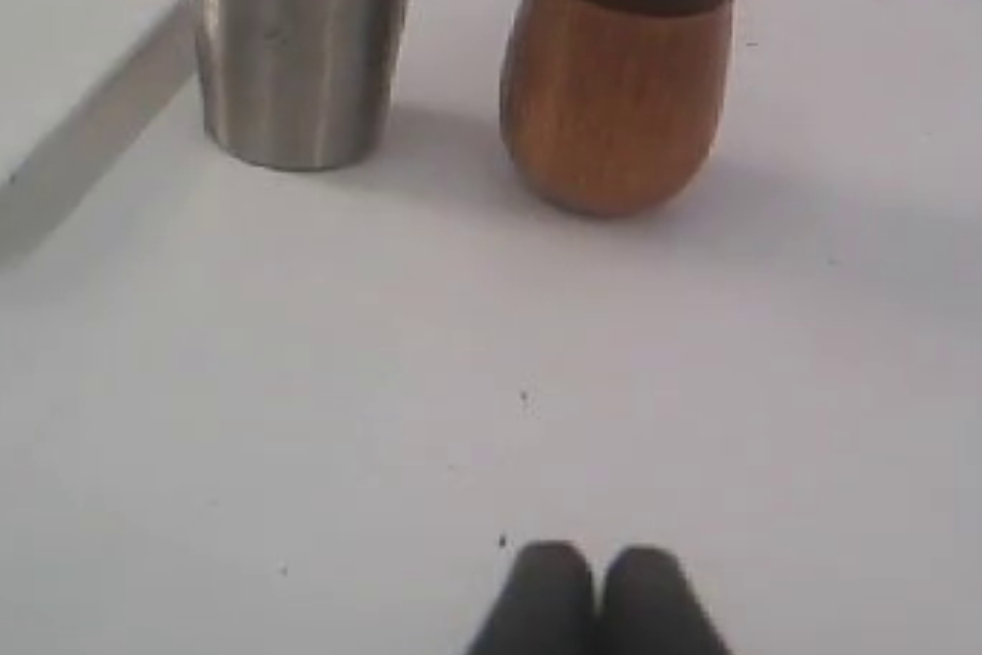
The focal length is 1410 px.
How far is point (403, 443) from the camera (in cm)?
38.3
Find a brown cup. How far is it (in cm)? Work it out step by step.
Position in the image: (621, 44)
Edge pixels: (509, 54), (722, 101)
Apparent size = √((722 − 509)² + (101 − 54)²) = 218 px
Actual size ≈ 7.3 cm
Distance from the camera = focal length × actual size ÷ apparent size = 1410 × 7.3 ÷ 218 = 47.2 cm
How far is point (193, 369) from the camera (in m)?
0.395
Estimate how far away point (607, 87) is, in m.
0.453
